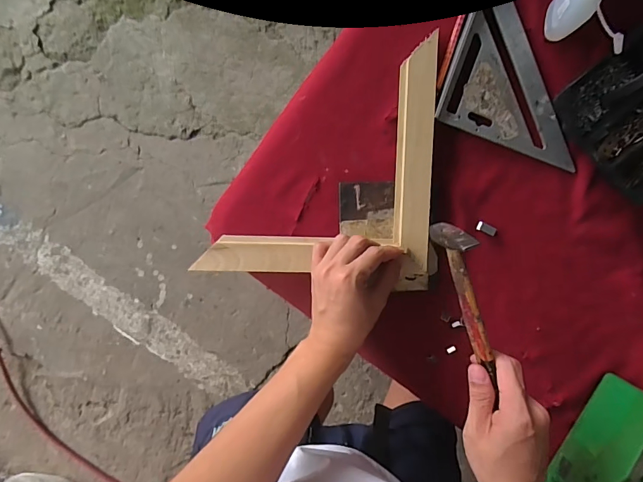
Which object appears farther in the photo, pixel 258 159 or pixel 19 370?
pixel 19 370

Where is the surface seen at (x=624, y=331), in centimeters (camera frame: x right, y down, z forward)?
(37.7, 11.3, 46.9)

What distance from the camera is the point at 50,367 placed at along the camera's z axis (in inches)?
51.49

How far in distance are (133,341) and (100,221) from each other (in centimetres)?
37.5

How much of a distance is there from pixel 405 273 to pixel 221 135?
2.977 ft

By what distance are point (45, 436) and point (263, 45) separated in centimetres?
137.3

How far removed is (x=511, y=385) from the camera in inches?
13.14

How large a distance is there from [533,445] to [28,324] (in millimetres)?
1430

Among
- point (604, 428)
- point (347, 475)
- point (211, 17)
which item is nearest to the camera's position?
point (347, 475)

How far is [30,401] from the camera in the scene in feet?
4.33

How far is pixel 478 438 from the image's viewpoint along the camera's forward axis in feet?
1.10

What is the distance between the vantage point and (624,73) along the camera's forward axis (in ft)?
1.40

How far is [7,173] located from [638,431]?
1.57 metres

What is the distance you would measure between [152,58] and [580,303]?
4.049ft

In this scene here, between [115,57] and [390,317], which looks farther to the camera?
[115,57]

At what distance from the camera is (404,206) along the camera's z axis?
17.45 inches

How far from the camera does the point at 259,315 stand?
1.24 m

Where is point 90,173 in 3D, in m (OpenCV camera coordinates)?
(-0.659, -0.196, 1.195)

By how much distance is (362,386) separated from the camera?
123.7 centimetres

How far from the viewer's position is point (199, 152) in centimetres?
120.8

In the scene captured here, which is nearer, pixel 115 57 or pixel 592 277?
pixel 592 277

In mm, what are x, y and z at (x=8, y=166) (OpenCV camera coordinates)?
(-916, -221, 1244)

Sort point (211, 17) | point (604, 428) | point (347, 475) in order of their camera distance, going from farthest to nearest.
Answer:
1. point (211, 17)
2. point (604, 428)
3. point (347, 475)
